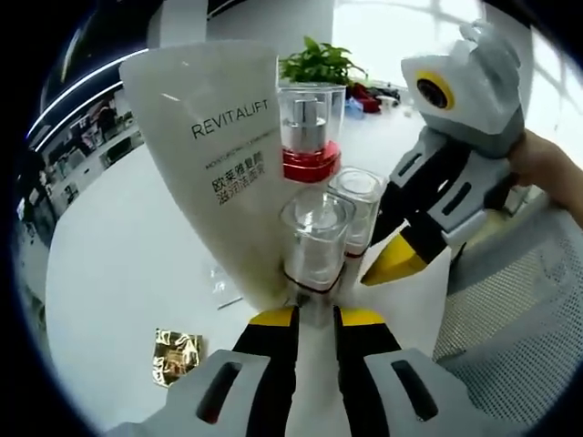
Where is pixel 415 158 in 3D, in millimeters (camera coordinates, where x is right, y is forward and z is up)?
(83, 129, 52)

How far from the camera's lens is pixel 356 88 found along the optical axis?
0.723m

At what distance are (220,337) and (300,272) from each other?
121 mm

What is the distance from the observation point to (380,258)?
122mm

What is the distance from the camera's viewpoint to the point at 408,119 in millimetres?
769

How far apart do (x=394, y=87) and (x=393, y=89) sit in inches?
3.43

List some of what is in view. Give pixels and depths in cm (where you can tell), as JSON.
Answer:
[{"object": "white worktop", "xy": [127, 246]}, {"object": "Revitalift tube", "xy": [223, 155], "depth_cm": 5.1}]

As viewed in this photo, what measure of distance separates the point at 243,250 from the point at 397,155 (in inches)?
17.73

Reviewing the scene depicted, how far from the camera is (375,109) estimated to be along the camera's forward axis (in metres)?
0.741

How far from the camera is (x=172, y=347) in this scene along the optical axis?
0.122m

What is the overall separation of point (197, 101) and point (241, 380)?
8.3 cm

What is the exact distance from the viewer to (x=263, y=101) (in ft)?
0.186

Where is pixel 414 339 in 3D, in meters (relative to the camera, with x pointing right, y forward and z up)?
(0.096, 0.137, -0.107)

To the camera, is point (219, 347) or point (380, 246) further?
point (380, 246)

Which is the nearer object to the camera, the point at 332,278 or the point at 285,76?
the point at 332,278

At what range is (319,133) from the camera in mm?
91

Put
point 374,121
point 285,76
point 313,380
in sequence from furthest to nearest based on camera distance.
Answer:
1. point 285,76
2. point 374,121
3. point 313,380

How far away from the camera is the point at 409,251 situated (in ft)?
0.349
